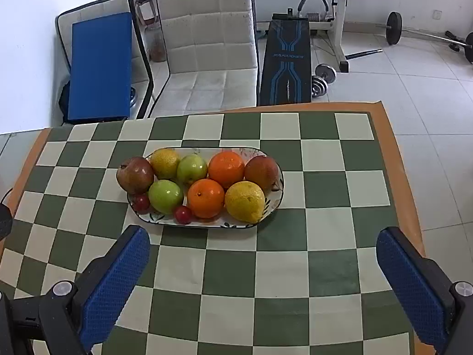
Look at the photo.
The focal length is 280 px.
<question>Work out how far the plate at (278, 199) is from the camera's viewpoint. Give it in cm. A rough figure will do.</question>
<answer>45 cm</answer>
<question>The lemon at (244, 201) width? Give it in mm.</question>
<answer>65 mm</answer>
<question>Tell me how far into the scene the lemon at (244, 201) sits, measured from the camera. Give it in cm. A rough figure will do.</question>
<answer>41 cm</answer>
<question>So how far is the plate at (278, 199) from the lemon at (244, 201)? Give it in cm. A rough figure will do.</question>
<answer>6 cm</answer>
